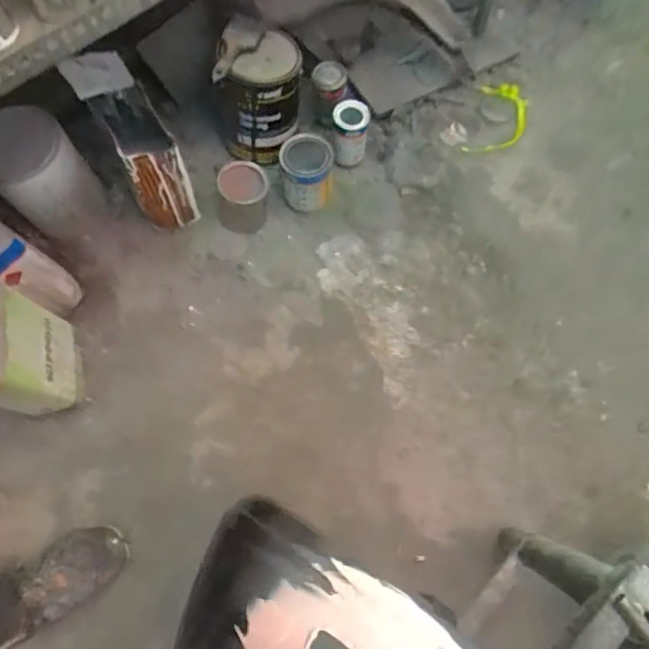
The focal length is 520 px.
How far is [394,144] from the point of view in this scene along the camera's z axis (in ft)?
4.038

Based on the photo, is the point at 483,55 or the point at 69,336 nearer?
the point at 69,336

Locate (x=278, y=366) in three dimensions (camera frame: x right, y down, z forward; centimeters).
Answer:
(-8.8, 8.1, 100.9)

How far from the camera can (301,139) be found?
3.464 feet

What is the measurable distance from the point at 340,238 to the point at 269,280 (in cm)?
17.3

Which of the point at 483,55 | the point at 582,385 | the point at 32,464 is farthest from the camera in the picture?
the point at 483,55

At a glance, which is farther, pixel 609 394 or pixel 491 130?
pixel 491 130

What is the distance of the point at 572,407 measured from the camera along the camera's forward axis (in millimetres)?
1014

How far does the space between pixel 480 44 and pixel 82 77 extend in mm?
968

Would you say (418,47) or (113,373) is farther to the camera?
(418,47)

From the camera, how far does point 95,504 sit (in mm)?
920

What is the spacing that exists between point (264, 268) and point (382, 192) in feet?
1.116

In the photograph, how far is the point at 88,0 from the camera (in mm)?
637

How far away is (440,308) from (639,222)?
0.551 meters

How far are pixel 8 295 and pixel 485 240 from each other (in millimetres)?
912

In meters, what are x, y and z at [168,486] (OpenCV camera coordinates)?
(-0.274, 0.284, 0.923)

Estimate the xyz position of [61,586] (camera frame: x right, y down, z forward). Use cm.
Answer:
(-41.0, 40.8, 81.7)

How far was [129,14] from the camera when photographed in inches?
24.69

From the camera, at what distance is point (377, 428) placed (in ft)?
3.243

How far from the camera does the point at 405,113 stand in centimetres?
121.9

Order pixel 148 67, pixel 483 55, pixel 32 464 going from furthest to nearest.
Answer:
pixel 483 55, pixel 148 67, pixel 32 464

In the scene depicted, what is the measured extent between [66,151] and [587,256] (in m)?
1.085

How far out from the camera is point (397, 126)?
47.94 inches
